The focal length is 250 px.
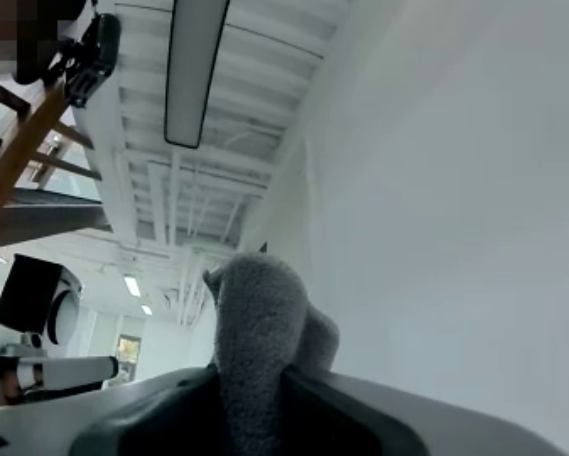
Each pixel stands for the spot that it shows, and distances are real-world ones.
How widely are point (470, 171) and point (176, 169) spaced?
5.302 ft

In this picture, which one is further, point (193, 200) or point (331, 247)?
point (193, 200)

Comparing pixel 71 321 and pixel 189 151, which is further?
pixel 71 321

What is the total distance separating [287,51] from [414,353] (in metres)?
1.45

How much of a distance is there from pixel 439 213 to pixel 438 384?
0.30 meters

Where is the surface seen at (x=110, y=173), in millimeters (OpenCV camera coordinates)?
(-1292, -431, 1639)

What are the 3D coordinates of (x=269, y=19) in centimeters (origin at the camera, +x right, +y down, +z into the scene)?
(-4.8, -105.2, 109.6)

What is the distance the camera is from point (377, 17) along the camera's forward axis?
784mm

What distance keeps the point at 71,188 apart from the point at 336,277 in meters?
4.30

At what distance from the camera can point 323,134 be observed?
1073mm

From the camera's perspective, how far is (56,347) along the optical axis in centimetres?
147.6

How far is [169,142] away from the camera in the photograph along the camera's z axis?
132.7 cm

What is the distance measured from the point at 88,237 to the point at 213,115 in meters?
2.59

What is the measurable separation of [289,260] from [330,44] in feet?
3.68

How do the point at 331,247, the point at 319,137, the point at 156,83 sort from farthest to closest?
the point at 156,83 > the point at 319,137 > the point at 331,247

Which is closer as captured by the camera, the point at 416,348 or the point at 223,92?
the point at 416,348

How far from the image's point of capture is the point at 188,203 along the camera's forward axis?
216.3cm

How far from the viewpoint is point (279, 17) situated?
108.9 centimetres

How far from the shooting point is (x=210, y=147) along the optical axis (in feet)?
4.96

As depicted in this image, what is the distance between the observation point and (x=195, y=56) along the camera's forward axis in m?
0.93

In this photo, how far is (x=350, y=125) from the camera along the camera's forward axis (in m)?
0.86

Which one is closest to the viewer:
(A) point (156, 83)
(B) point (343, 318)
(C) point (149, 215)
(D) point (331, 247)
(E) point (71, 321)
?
(B) point (343, 318)

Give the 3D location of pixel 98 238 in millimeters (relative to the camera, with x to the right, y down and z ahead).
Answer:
(-2421, 125, 2825)
